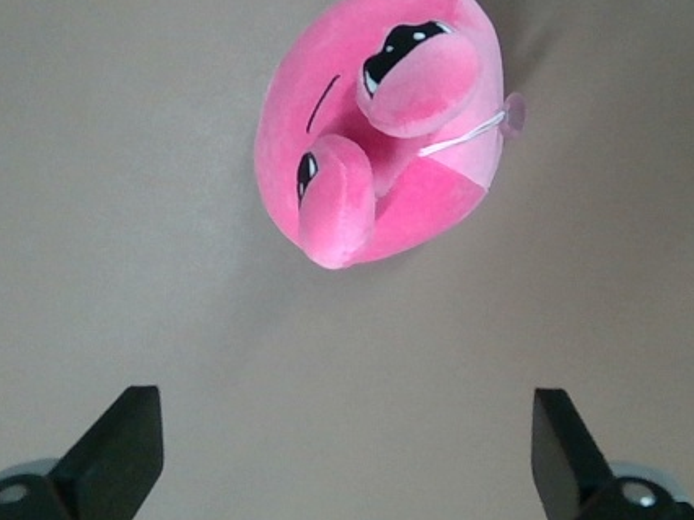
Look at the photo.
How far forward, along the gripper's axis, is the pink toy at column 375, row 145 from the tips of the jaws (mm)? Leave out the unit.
151
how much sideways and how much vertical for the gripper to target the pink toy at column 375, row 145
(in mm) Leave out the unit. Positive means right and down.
(4, -71)
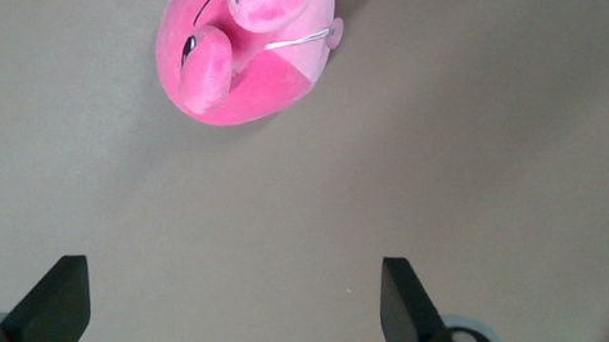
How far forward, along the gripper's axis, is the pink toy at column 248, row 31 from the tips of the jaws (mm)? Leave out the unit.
206
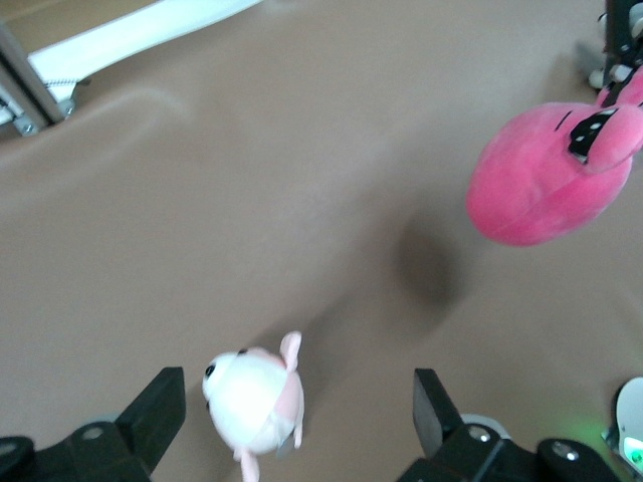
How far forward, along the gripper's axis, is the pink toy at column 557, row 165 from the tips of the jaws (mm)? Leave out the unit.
213
